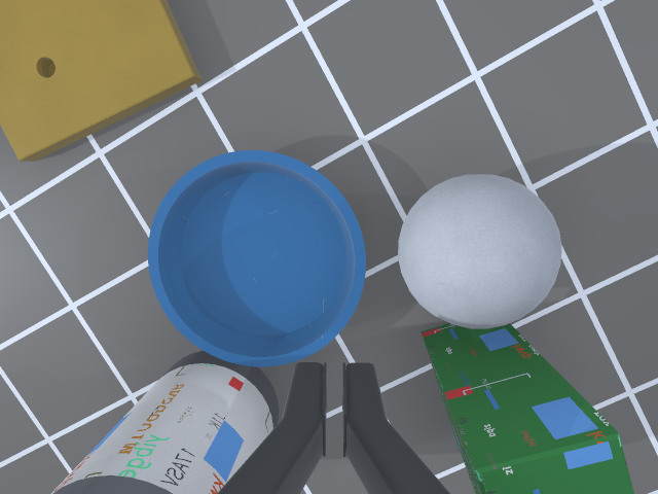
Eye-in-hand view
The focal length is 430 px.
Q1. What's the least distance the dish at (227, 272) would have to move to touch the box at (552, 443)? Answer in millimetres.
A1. 33

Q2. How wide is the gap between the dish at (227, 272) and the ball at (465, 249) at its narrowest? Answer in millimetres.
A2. 13

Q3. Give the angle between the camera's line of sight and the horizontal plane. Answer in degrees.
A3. 79

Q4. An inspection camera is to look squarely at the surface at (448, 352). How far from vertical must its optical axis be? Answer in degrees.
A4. 90

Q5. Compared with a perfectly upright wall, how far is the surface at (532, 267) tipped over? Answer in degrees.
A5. 67

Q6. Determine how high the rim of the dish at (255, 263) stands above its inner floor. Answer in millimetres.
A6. 14

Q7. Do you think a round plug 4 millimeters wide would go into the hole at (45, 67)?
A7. Yes.

